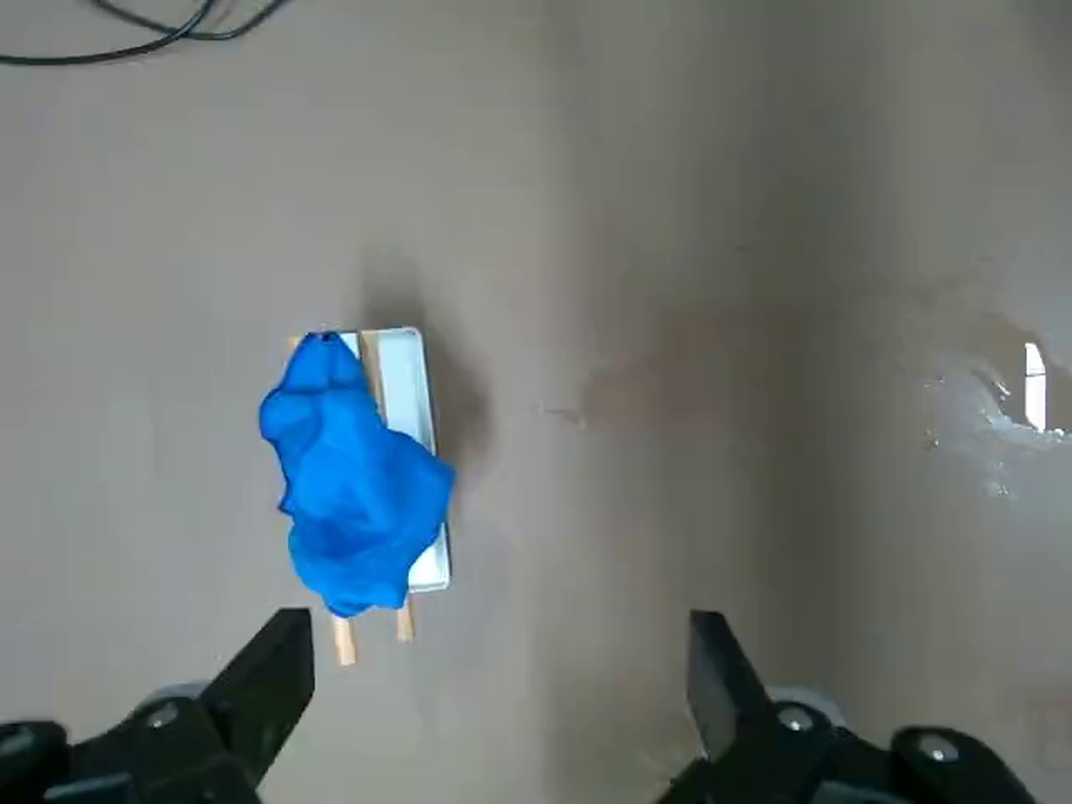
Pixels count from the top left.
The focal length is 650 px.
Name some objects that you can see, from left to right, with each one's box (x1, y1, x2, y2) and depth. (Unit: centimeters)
- blue cloth: [260, 333, 454, 616], 43.6 cm
- wooden stick: [332, 615, 358, 667], 49.0 cm
- white rectangular tray: [340, 327, 451, 593], 57.2 cm
- wooden stick: [357, 332, 385, 419], 47.2 cm
- wooden stick: [395, 596, 415, 643], 51.0 cm

